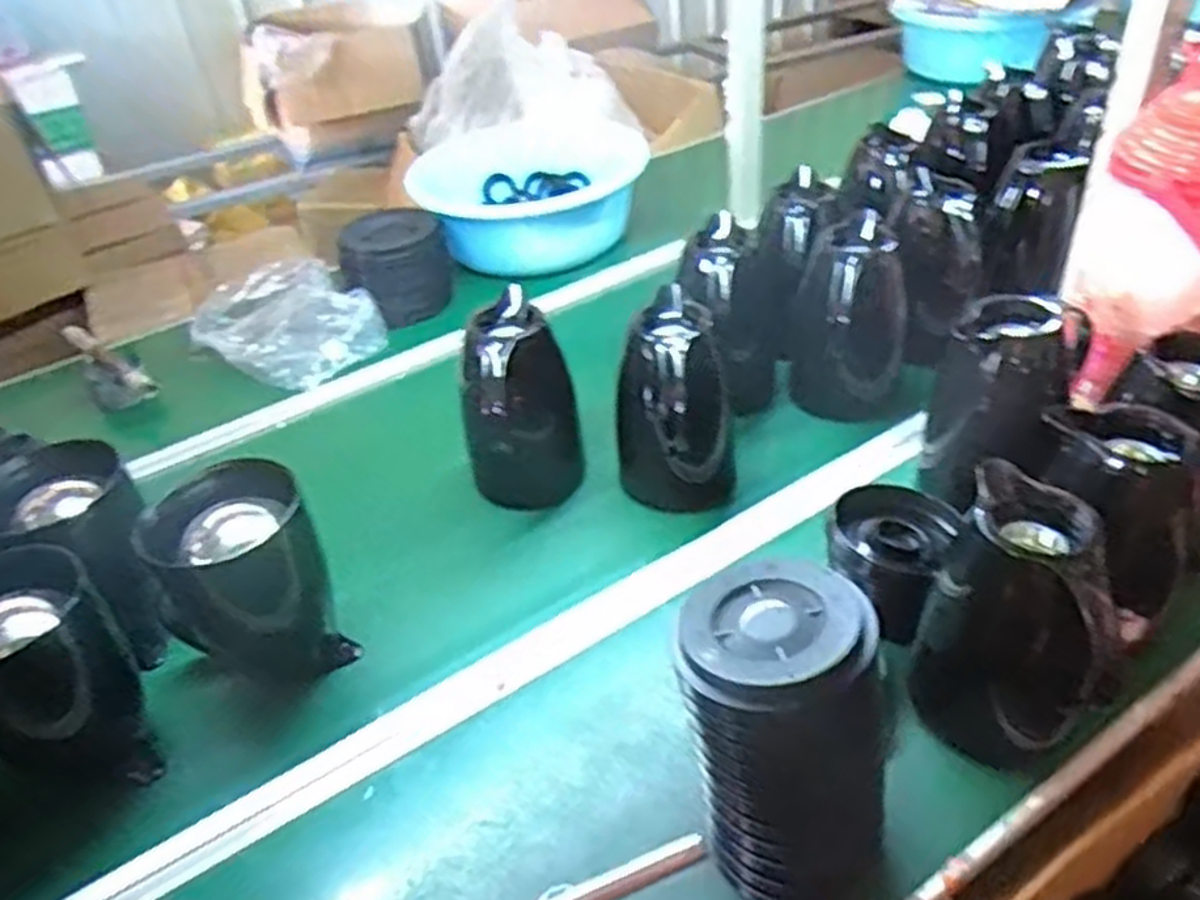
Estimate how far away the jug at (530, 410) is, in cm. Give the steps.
Edges: (508, 285), (541, 511)
Actual size ~ 23.9 cm
Size in pixels = sqrt((541 - 508)**2 + (511 - 285)**2) = 228 px
Focal length ~ 910 px
Depth = focal length * actual size / size in pixels = 910 * 23.9 / 228 = 95.4 cm
